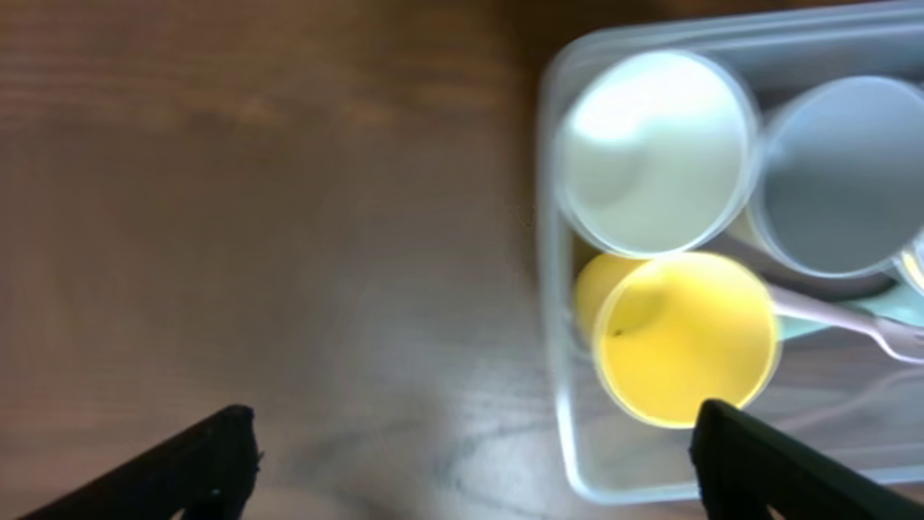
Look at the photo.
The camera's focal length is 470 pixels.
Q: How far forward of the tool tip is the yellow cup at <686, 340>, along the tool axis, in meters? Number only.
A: 0.116
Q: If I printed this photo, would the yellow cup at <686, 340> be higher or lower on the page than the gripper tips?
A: higher
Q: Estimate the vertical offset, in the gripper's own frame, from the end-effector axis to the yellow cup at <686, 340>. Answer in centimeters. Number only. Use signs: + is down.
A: 6.2
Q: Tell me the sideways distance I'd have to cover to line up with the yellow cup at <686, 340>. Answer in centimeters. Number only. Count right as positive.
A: 10.7
